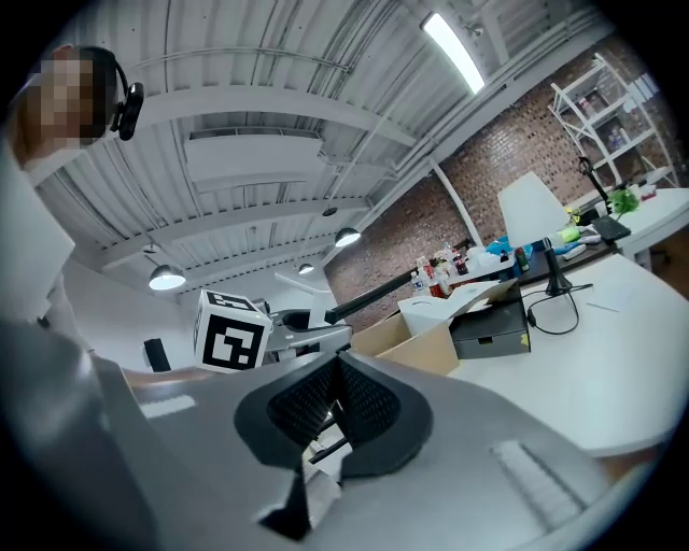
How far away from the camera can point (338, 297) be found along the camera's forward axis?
660.5cm

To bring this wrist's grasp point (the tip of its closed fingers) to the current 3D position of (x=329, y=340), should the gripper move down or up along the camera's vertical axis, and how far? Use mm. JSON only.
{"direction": "down", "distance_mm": 37}

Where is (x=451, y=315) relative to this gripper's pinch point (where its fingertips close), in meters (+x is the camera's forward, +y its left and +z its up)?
(0.250, -0.289, -0.062)

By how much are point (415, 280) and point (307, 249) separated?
431.6 centimetres

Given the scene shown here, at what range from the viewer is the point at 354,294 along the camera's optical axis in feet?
18.534

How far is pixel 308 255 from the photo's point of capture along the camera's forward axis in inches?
250.82

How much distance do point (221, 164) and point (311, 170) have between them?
112.6 cm

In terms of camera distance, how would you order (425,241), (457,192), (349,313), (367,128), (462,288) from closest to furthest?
(462,288) < (349,313) < (367,128) < (457,192) < (425,241)

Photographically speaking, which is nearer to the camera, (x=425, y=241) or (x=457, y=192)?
(x=457, y=192)

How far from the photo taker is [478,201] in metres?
2.061

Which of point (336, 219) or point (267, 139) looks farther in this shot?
point (336, 219)

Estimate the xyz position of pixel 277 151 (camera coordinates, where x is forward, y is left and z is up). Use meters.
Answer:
(1.479, 0.680, 1.299)

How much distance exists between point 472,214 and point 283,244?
4.582m

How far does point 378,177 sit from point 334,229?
2734mm

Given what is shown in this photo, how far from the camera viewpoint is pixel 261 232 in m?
3.536

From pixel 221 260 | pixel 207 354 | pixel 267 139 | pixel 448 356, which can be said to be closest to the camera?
pixel 207 354

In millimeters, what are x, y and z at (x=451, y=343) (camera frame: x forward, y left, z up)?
(334, -274, -180)

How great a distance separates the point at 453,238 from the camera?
8.548 feet

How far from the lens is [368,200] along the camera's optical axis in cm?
398.2

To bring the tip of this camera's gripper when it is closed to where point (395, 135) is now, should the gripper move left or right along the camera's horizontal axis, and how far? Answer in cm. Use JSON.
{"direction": "right", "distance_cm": 80.8}

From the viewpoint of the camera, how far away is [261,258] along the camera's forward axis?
4241 mm

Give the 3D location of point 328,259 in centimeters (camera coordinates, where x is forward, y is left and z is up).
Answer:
(618.3, 41.6, 40.0)

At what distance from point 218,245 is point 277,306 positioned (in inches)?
121.72

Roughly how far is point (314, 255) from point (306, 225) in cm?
251.4

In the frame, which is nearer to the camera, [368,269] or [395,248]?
[395,248]

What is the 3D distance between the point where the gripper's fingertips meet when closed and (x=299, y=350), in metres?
0.099

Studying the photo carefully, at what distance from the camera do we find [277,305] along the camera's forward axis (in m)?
5.575
